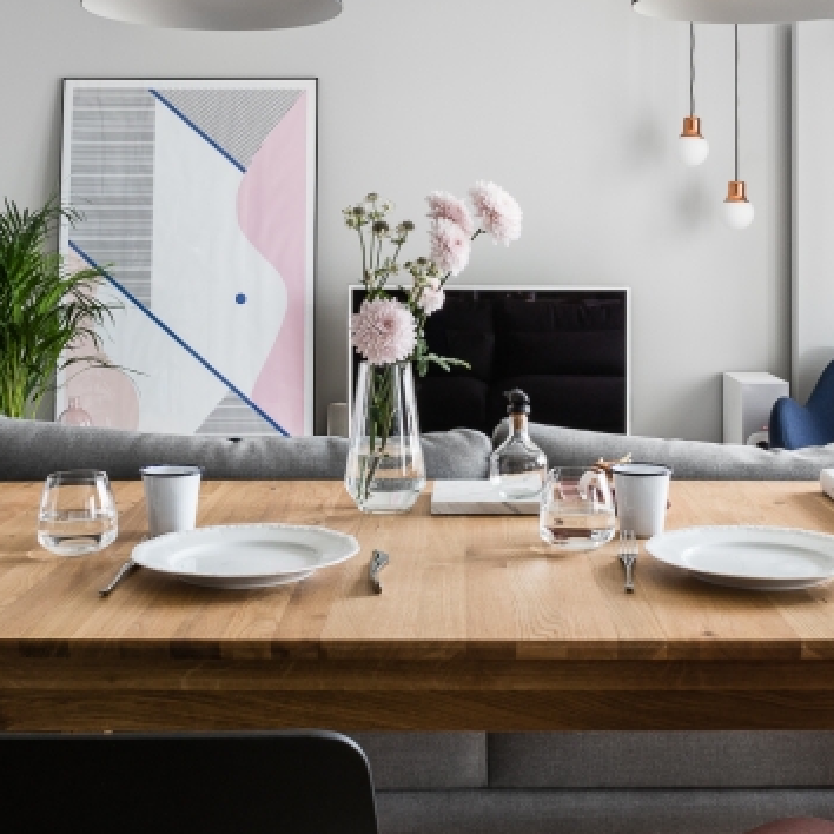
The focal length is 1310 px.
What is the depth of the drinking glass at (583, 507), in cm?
159.6
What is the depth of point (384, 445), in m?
1.80
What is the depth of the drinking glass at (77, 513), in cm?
157.5
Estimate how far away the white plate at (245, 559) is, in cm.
152.1
